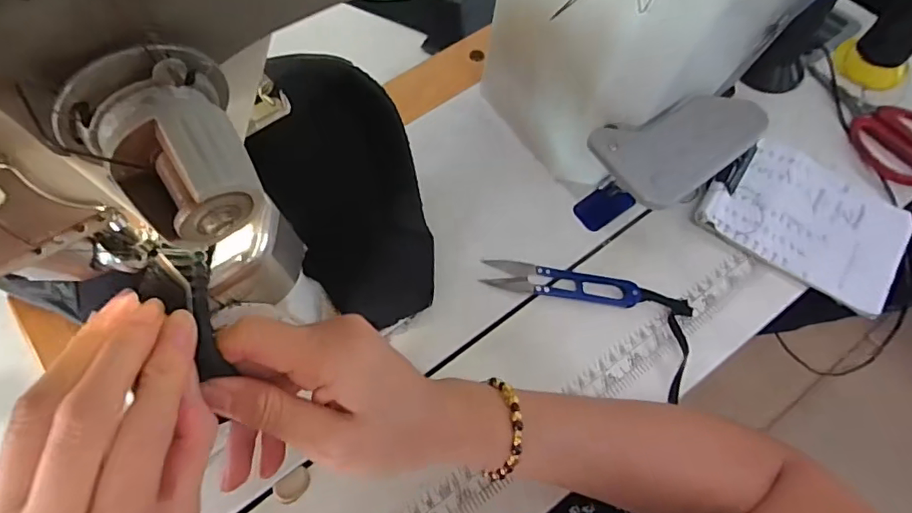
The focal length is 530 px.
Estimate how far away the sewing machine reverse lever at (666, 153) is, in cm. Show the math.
Endpoints: (608, 173), (768, 121)
Real size: about 11.1 cm
Size in pixels = sqrt((768 - 608)^2 + (173 - 121)^2) = 168 px
Distance from the camera = focal length * real size / size in pixels = 530 * 11.1 / 168 = 35.0 cm
